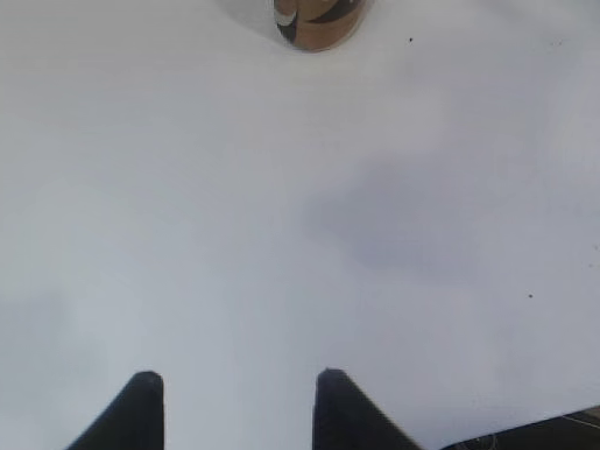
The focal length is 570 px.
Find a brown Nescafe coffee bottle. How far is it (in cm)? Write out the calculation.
Pixel: (313, 23)
Edges: (277, 25), (355, 25)
Size in the image = 355 − 277 = 78 px
True size ≈ 4.9 cm
Distance from the camera = focal length × true size / size in the image = 570 × 4.9 / 78 = 35.8 cm
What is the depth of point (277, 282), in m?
0.358
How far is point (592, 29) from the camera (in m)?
0.372
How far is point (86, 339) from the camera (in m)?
0.360
